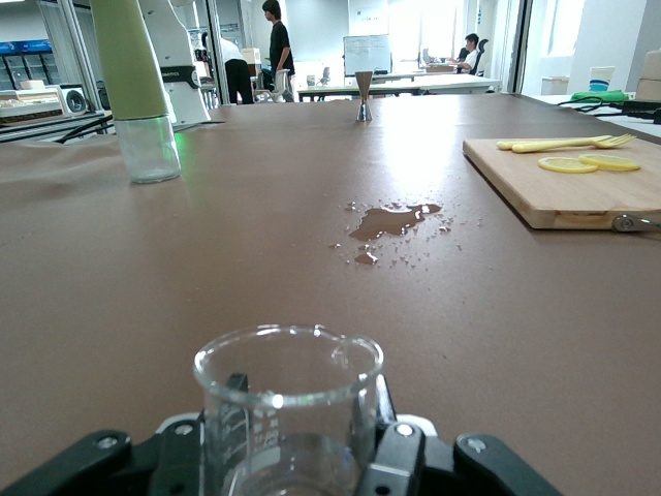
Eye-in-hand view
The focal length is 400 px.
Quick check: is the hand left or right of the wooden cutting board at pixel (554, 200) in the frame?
left

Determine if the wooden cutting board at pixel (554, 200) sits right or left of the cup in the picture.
right

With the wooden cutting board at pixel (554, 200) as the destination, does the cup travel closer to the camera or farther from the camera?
farther

